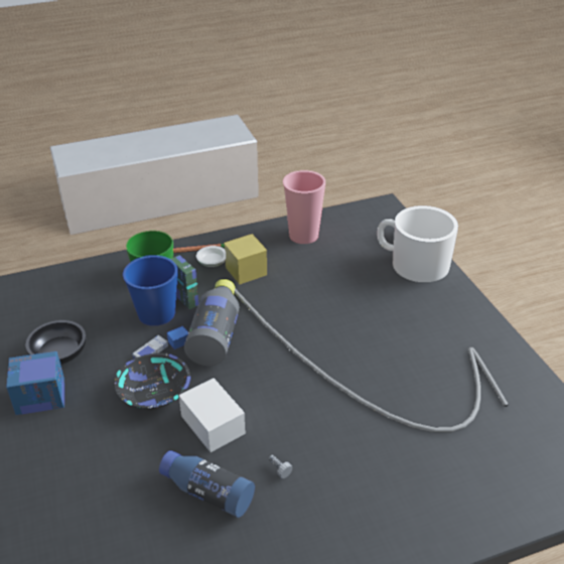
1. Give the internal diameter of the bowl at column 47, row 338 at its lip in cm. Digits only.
8
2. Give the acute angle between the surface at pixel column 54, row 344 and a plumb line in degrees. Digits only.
90
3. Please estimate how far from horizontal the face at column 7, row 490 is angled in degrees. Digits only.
0
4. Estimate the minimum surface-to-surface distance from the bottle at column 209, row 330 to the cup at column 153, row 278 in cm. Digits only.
4
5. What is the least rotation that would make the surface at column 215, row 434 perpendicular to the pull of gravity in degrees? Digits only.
89
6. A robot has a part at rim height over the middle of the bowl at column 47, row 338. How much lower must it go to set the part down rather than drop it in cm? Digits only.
2
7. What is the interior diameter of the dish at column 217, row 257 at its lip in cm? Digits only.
4
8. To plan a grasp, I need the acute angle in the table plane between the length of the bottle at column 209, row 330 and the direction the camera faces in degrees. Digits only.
8
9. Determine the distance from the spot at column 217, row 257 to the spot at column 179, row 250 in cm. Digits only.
7
